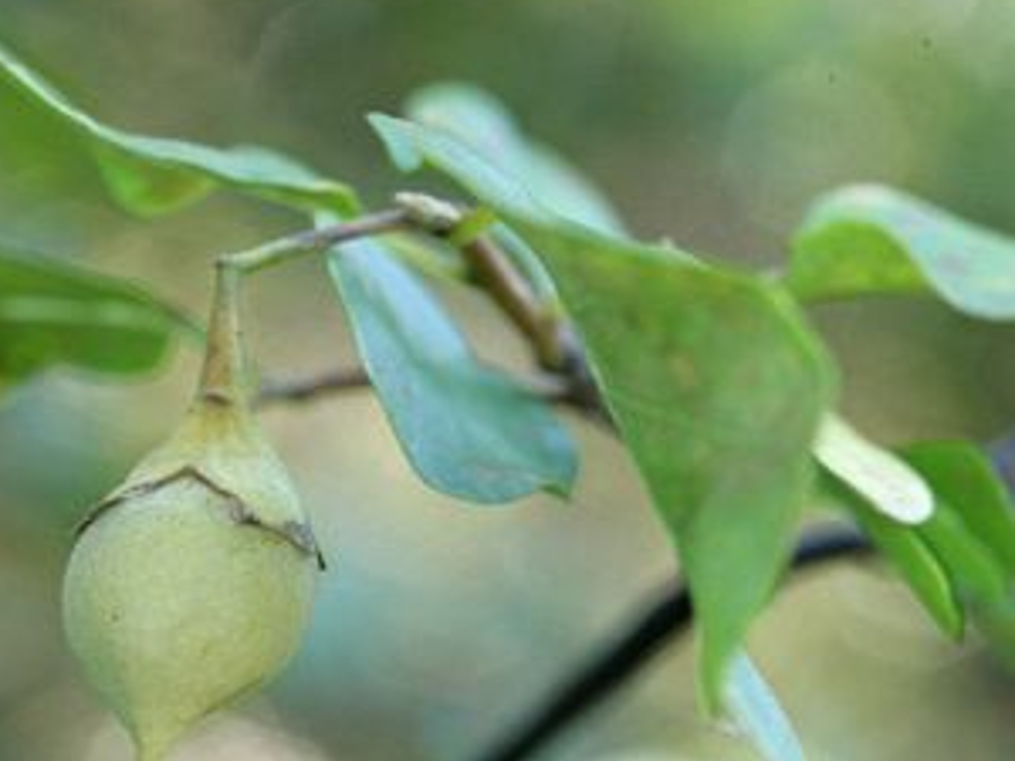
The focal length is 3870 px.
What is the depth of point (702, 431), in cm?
18.4
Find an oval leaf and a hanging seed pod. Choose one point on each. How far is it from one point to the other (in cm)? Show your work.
Oval leaf: pixel (678, 387), depth: about 18.5 cm
Hanging seed pod: pixel (194, 566), depth: about 19.6 cm
Difference across the image: about 2.5 cm
Depth difference = 19.6 - 18.5 = 1.1 cm
Distance = sqrt(difference across the image^2 + depth difference^2) = sqrt(2.5^2 + 1.1^2) = 2.7 cm
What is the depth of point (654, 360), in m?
0.187
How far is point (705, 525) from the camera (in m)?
0.185
